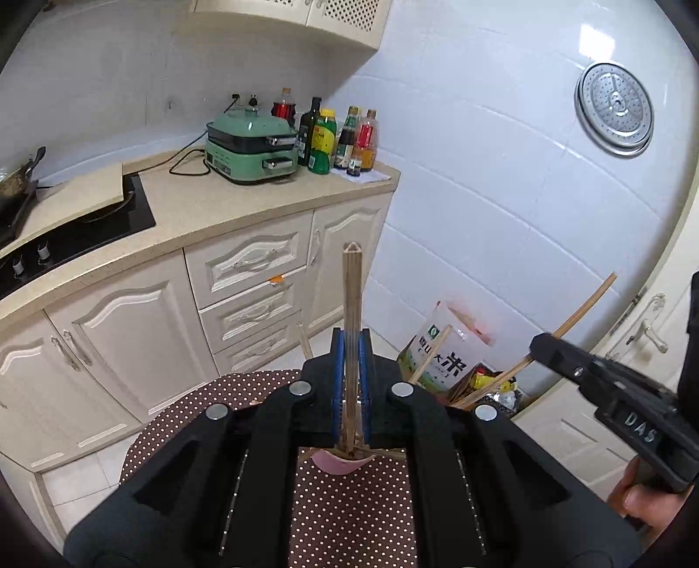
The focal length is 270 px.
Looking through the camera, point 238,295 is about 749 mm away.
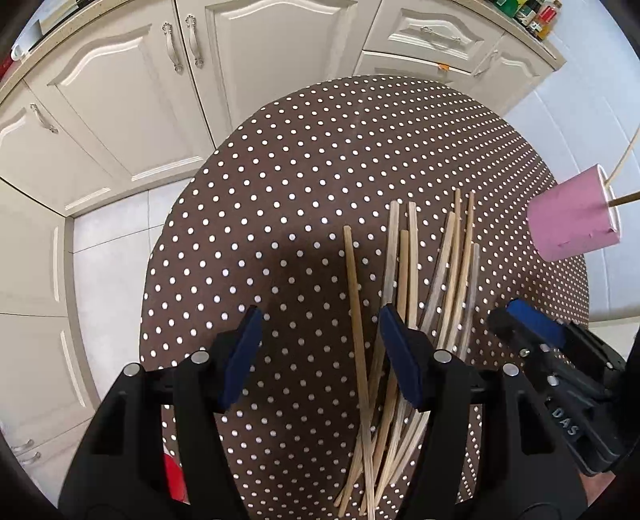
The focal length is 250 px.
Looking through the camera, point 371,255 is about 158 mm away.
